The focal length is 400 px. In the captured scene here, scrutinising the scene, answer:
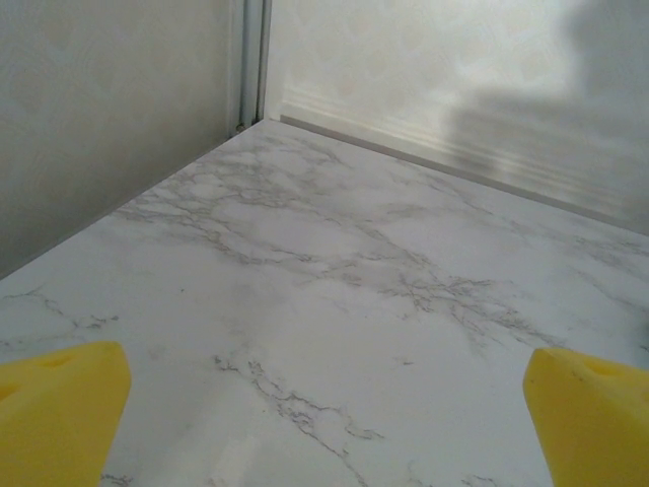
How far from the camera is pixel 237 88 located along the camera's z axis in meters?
0.49

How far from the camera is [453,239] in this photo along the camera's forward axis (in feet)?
1.14

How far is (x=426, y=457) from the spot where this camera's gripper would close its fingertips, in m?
0.13

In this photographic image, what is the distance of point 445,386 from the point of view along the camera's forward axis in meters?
0.23

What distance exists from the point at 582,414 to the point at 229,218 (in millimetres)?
281

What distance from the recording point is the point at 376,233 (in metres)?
0.34

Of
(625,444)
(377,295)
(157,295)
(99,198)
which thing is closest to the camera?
(625,444)

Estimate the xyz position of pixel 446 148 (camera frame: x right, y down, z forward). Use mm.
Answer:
(146, -110, 468)

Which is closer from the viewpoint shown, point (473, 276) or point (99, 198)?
point (473, 276)

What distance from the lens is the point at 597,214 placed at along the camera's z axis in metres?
0.43

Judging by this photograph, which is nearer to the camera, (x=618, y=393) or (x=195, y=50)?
(x=618, y=393)

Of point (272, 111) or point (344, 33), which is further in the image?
point (272, 111)

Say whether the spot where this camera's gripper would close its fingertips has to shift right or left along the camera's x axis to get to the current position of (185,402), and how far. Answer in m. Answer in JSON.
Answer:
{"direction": "left", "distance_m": 0.069}

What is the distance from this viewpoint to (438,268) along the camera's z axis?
12.30 inches

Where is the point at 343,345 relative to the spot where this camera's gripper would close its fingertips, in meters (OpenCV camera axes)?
(0.011, 0.033, 0.143)

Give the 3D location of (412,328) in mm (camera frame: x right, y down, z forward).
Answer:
(58, 56, 258)

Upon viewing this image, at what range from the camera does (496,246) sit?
350 mm

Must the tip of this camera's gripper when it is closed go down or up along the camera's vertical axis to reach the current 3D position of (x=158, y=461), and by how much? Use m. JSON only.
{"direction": "down", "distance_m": 0.067}

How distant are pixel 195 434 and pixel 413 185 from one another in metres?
0.32

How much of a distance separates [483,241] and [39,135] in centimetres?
35.9

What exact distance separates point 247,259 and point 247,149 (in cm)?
17.8

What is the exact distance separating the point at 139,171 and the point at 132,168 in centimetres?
1.1

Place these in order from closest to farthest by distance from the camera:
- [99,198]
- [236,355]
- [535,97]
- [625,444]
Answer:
[625,444] → [236,355] → [99,198] → [535,97]

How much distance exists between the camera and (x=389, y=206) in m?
0.38

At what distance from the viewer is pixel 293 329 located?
0.24m

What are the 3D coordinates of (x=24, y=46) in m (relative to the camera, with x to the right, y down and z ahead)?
(-0.189, -0.124, 0.250)

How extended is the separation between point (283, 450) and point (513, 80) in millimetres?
402
